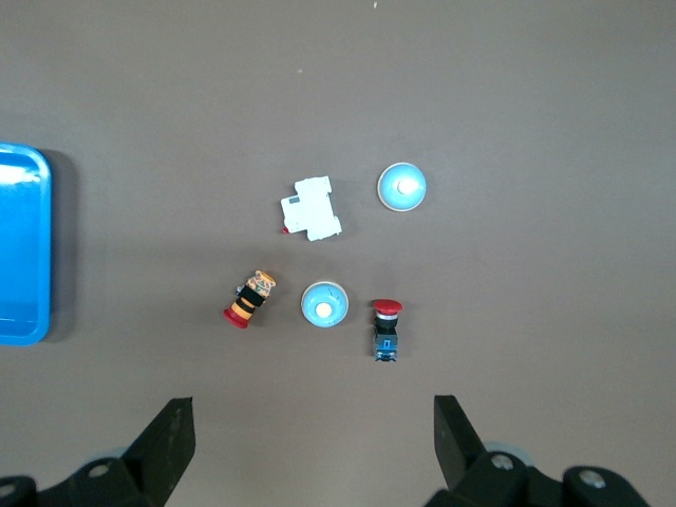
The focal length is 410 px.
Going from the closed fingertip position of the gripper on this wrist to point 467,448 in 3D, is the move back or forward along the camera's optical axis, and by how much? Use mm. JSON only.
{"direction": "back", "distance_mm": 50}

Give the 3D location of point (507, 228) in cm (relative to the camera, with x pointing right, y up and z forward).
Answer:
(22.9, 3.6, 56.0)

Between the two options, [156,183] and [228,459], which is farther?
[228,459]

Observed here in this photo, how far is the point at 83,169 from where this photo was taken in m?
0.544

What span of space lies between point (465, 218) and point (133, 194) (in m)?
0.451

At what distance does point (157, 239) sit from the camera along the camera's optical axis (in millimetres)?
557

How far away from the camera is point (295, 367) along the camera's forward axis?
582 mm

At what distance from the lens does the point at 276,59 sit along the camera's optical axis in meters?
0.529

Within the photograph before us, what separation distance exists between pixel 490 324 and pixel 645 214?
0.261 metres

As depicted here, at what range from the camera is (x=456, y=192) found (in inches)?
21.78

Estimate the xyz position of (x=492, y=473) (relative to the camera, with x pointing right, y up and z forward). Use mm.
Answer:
(38, -54, 100)

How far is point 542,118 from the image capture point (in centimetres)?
54.1

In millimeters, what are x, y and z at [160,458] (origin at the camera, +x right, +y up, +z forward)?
(-54, -61, 121)

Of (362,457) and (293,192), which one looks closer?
(293,192)

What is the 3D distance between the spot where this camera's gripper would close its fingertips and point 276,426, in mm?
477

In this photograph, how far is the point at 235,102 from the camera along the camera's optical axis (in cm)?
53.5

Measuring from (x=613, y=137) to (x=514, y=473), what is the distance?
0.591 metres

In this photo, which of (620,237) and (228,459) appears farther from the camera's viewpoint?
(228,459)

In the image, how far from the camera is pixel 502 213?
0.557m

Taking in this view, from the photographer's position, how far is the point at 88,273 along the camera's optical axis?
1.842ft

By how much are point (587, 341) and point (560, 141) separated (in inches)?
11.27

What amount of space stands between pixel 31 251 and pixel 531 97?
0.707 m

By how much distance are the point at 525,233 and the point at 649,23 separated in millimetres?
310

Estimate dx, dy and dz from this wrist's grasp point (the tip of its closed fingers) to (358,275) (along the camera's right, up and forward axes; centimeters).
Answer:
(3.6, 3.2, 40.3)

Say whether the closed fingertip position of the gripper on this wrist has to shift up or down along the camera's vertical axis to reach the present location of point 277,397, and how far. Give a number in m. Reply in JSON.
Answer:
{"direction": "down", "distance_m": 0.146}
